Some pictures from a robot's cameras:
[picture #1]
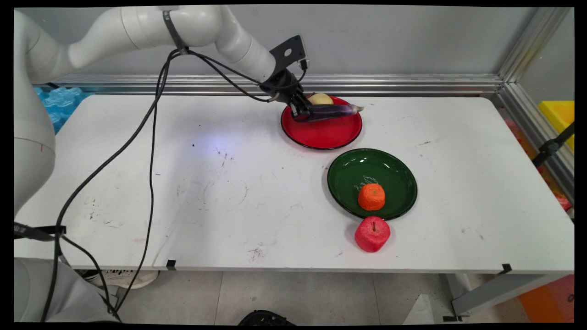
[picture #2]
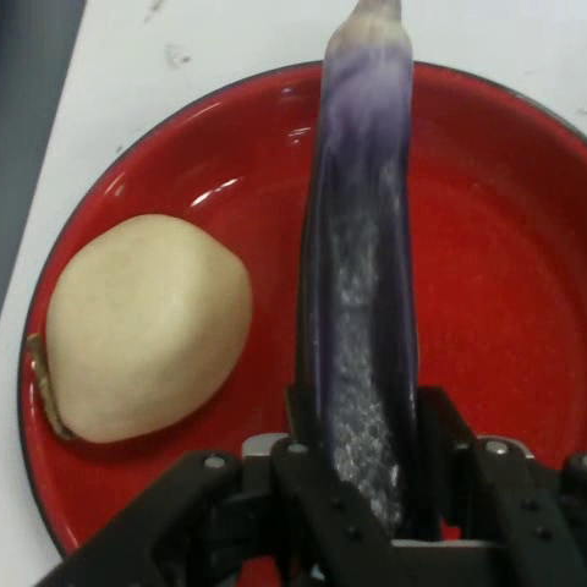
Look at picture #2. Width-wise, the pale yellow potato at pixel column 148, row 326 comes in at 7 cm.
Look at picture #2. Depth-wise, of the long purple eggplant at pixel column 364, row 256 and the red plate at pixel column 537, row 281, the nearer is the long purple eggplant.
